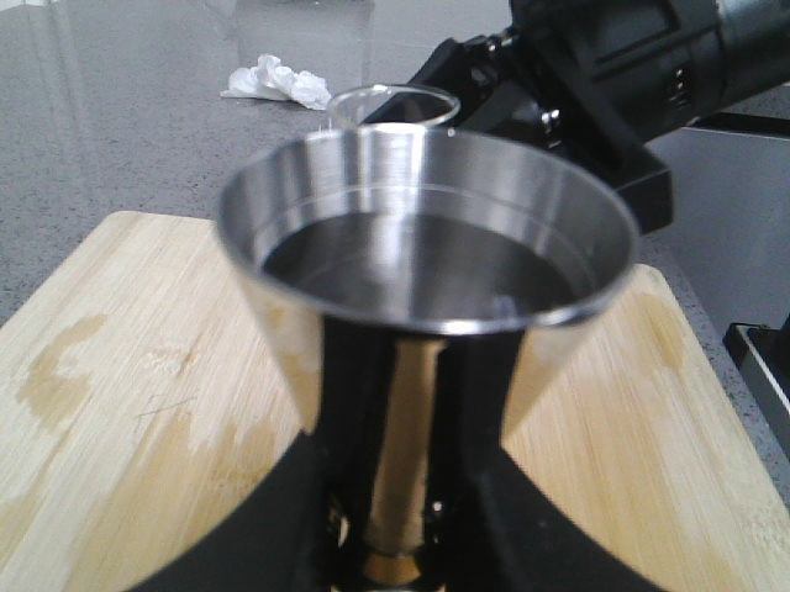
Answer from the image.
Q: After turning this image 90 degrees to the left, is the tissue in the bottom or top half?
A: bottom
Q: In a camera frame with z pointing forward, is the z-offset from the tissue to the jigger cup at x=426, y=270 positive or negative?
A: negative
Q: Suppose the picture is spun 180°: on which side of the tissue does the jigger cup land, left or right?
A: left
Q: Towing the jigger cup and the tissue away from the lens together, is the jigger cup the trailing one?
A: yes
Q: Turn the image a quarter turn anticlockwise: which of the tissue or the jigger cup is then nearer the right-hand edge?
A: the jigger cup
